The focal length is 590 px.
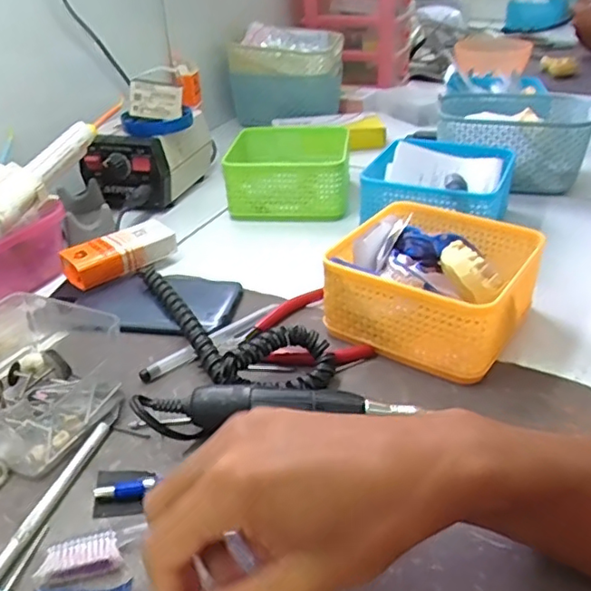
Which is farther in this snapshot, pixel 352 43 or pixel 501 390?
pixel 352 43

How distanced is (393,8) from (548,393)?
0.799 meters

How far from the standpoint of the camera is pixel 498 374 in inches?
16.29

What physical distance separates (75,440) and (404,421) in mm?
217

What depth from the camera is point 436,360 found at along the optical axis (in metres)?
0.404

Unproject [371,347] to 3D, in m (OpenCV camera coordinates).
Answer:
(0.055, 0.038, 0.428)

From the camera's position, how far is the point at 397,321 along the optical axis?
40.9 centimetres

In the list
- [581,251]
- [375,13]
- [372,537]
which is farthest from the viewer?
[375,13]

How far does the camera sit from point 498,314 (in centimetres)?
38.0

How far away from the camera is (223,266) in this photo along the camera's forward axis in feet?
2.259

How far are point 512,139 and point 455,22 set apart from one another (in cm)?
91.6

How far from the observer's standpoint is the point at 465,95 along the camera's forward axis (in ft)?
2.545

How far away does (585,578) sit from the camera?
10.99 inches

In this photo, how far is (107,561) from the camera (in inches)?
11.46

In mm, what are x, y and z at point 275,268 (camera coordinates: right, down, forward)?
(-23, -31, 678)

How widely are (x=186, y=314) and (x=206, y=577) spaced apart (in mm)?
215

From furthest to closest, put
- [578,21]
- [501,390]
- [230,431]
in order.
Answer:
1. [578,21]
2. [501,390]
3. [230,431]

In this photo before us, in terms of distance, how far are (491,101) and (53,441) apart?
25.09 inches

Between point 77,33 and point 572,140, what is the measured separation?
54.3 cm

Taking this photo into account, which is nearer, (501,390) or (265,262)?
(501,390)

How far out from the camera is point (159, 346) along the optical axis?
0.446 m

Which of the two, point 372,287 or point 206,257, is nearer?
point 372,287

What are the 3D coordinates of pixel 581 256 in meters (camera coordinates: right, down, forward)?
(0.283, -0.038, 0.586)
